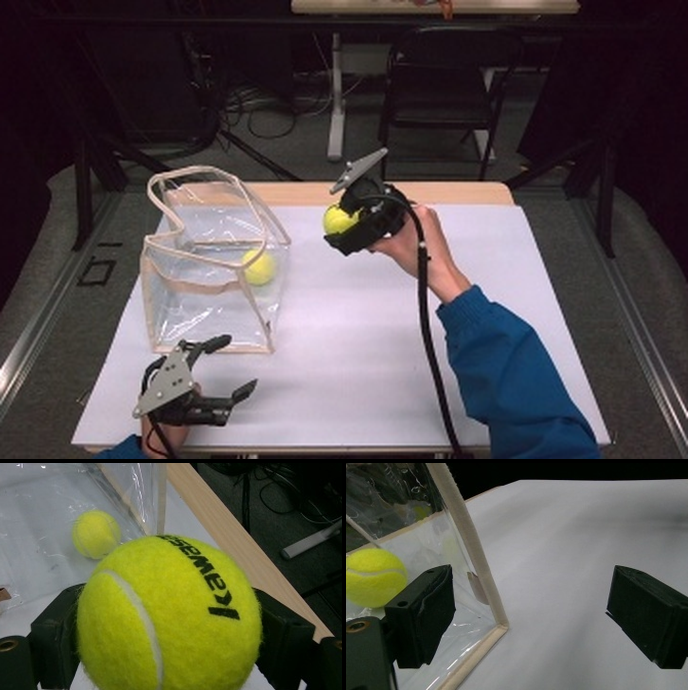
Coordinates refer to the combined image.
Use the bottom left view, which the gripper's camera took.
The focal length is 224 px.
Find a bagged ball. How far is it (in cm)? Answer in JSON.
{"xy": [96, 534], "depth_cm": 28.4}
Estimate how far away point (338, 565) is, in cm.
129.8
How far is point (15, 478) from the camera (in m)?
0.370
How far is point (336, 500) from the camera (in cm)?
152.2
